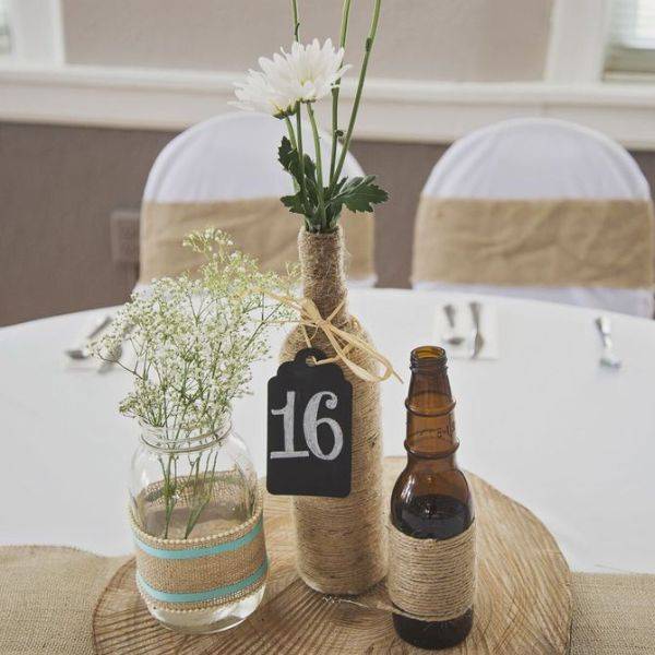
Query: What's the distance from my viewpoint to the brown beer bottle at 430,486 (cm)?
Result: 102 centimetres
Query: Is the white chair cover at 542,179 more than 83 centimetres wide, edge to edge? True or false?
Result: false
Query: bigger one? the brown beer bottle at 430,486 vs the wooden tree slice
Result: the wooden tree slice
